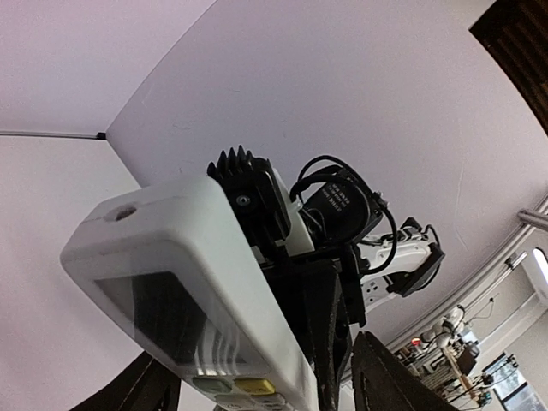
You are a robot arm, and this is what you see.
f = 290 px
**How far is point (408, 194) from where the picture was taken, in mm? A rough figure will do. Format: JSON**
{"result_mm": 663}

**Does point (242, 255) lie farther from the camera than point (218, 110)? Format: JSON**
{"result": false}

**What is the distance between the camera and point (294, 273), in mm? A rough figure will do. Format: JSON**
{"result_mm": 168}

**Based on this photo, what's the distance between point (218, 110) and point (51, 368), in mm? A rough figure will do. Format: JSON**
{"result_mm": 686}

**Tell me the distance between point (294, 273) and point (441, 342). Give it in mm. A rough figure will do. Format: JSON**
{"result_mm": 2303}

**what depth is point (376, 390) at
Give it in mm. A rough figure will do. Format: JSON**
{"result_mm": 70}

